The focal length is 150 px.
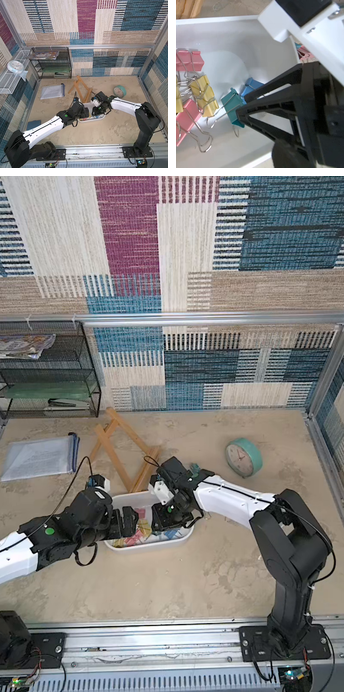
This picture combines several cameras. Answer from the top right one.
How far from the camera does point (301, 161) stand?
97 mm

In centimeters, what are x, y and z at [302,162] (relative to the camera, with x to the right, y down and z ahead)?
(1.9, 3.6, 9.6)

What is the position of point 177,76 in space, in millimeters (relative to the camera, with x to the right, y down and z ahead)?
(-111, -7, 188)

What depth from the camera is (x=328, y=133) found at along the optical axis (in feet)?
0.47

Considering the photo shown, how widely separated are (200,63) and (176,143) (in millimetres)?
100

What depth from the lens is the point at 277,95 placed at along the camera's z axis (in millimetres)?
155

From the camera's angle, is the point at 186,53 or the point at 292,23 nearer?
the point at 292,23

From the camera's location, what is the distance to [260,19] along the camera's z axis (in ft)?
0.42

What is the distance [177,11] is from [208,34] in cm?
5.0

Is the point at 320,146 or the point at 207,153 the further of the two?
the point at 207,153

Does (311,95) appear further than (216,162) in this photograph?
No

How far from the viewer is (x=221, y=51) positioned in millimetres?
239

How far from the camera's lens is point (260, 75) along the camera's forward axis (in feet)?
0.93

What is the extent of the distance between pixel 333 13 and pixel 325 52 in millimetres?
27

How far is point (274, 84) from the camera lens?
195mm

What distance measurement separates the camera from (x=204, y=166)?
6.95 inches

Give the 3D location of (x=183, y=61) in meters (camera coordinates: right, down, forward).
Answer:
(-0.098, -0.027, 0.184)

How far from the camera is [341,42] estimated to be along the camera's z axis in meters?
0.14

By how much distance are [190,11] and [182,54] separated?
0.06 metres

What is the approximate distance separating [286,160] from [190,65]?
0.15 metres

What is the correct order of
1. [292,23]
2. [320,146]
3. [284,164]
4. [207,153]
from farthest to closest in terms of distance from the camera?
[207,153] > [320,146] > [292,23] > [284,164]

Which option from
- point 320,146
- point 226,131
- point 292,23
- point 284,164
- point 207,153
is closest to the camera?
point 284,164

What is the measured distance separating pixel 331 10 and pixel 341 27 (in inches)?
0.95
